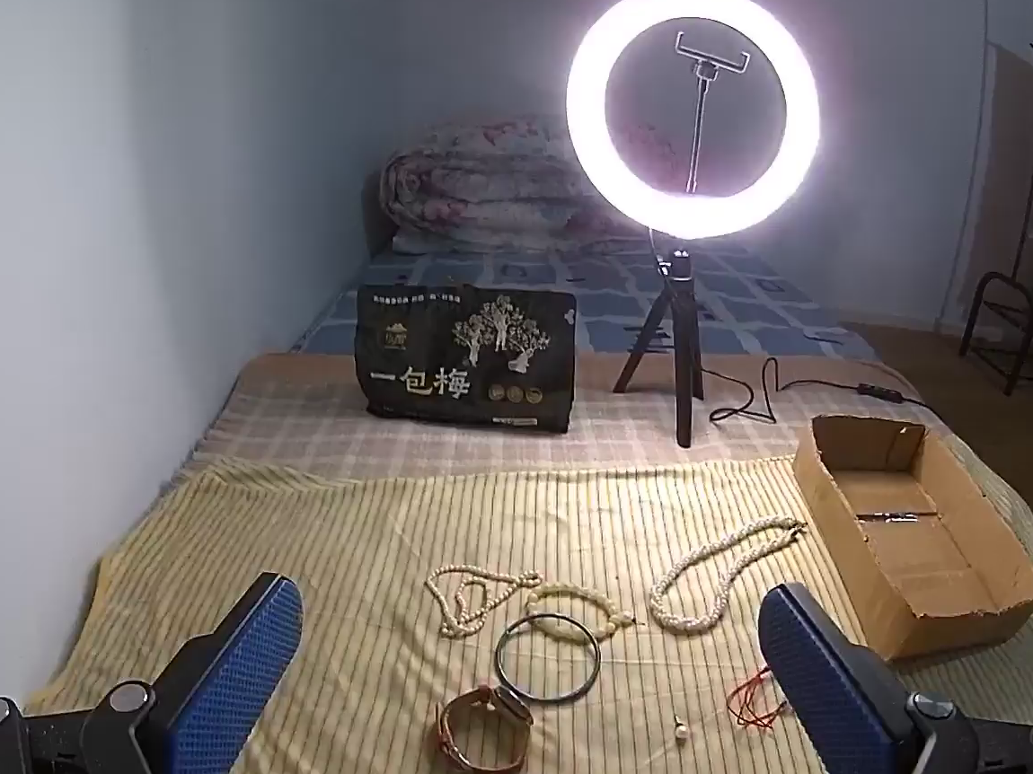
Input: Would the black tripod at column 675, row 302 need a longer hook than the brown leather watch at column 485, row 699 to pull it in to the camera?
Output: yes
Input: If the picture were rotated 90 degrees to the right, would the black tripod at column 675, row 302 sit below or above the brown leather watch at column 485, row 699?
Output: below
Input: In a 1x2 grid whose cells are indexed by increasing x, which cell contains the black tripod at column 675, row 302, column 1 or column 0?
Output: column 1
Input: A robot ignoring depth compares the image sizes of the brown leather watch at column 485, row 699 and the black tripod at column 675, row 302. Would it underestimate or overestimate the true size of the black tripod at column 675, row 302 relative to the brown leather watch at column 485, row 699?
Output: underestimate
